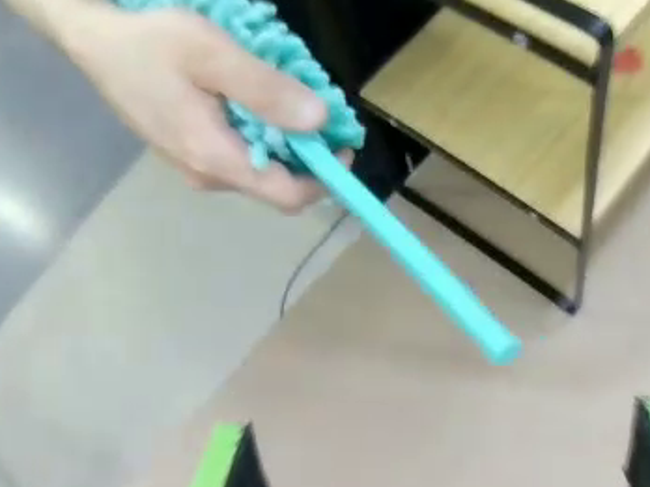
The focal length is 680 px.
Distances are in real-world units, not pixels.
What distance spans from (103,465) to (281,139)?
149.3 centimetres

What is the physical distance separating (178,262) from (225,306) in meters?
0.194

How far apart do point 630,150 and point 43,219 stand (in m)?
1.837

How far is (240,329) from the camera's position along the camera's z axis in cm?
160.7

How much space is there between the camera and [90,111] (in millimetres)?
2027

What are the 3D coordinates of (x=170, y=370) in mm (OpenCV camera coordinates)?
(-381, 310, 1623)

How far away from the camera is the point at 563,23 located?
0.253m

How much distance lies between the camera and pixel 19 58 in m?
2.261

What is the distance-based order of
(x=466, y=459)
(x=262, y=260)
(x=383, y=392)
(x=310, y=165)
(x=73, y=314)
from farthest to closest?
(x=73, y=314) > (x=262, y=260) > (x=383, y=392) > (x=466, y=459) > (x=310, y=165)

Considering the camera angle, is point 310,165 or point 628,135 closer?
point 310,165

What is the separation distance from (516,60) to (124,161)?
1612 mm

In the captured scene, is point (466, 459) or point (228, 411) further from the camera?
point (228, 411)

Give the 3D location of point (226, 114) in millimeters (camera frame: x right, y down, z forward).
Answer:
(-51, -65, 340)

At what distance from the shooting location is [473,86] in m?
0.466

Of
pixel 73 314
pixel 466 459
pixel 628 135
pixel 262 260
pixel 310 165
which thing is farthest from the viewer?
pixel 73 314

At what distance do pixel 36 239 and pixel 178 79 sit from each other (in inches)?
69.32

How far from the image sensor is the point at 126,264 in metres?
1.782

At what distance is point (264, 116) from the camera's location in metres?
0.322

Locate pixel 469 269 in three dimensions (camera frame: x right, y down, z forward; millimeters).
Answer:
(126, 23, 583)

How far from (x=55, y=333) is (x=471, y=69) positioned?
1.604 meters

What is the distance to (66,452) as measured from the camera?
1630mm

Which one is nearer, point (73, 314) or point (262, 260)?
point (262, 260)

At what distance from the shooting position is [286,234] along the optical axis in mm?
1661
